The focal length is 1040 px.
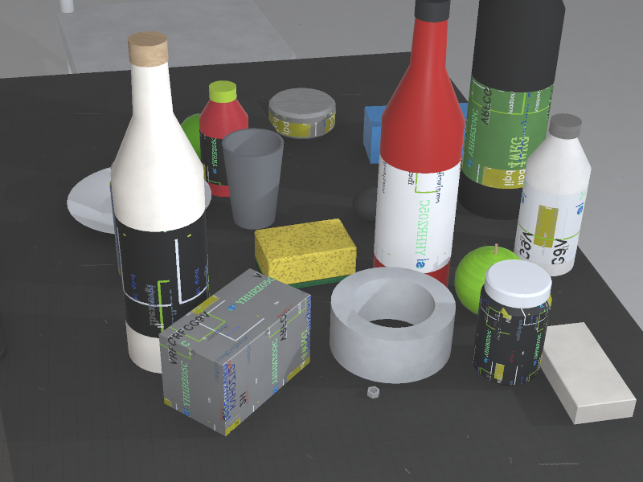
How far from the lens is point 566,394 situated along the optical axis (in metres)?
0.90

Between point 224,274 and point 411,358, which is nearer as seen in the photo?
point 411,358

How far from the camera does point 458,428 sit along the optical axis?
87.9 centimetres

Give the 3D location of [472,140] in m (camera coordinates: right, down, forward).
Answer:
(0.164, -0.109, 1.135)

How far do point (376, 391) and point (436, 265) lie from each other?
153 mm

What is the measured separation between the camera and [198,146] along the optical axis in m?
1.23

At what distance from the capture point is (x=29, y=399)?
898 millimetres

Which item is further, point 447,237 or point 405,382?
point 447,237

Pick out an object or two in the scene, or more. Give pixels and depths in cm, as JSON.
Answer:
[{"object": "jar", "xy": [512, 322], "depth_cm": 88.1}, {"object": "bottle", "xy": [420, 156], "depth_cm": 93.0}]

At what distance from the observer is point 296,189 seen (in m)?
1.21

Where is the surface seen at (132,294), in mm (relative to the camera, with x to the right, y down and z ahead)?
(-162, 46, 894)

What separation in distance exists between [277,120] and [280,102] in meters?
0.03

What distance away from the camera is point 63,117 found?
135.2 centimetres

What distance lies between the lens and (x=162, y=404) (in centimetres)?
89.6

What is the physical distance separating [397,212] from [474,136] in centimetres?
20.5

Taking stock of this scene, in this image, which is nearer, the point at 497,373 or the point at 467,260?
the point at 497,373

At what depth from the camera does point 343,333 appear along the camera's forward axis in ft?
3.03

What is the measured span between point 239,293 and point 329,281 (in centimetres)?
16.6
